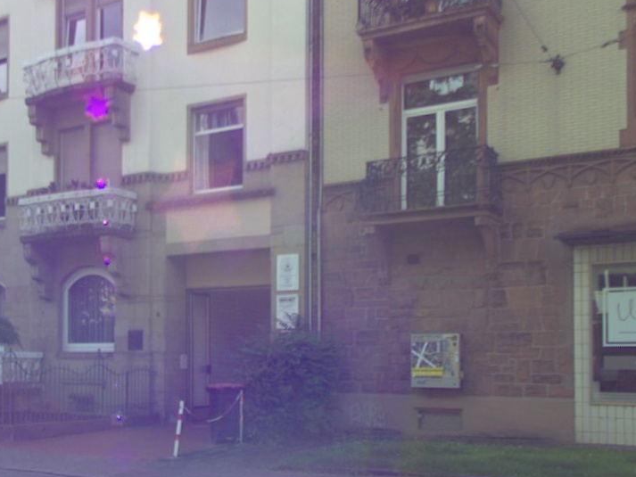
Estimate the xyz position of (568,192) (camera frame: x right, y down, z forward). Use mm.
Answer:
(4299, -731, 17577)

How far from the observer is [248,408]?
52.8 ft

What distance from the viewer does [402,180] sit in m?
19.1

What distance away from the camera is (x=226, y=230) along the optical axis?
2007 centimetres

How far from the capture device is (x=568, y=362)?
17.2 metres

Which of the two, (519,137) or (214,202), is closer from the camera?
(519,137)

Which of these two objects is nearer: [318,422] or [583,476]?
[583,476]

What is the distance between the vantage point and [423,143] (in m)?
24.7

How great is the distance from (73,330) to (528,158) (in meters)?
11.4

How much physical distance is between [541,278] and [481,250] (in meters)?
1.19

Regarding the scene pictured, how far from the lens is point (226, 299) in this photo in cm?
2321

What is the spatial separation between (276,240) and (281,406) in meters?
4.50

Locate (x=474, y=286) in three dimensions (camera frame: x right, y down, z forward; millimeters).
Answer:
(2847, 923, 17998)

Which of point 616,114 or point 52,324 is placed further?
point 52,324

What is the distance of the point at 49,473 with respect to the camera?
40.2 ft

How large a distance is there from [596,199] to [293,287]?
5809 mm

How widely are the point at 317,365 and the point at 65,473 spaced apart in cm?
606

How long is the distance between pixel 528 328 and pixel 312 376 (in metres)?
3.95

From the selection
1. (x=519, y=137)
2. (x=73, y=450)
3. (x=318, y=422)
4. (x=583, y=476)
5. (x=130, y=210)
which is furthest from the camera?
(x=130, y=210)

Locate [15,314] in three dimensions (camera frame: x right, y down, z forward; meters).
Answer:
(-7.99, 1.90, 22.77)

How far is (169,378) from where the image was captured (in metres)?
20.4

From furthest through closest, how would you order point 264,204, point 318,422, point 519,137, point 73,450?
1. point 264,204
2. point 519,137
3. point 318,422
4. point 73,450

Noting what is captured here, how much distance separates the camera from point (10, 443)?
15.4m
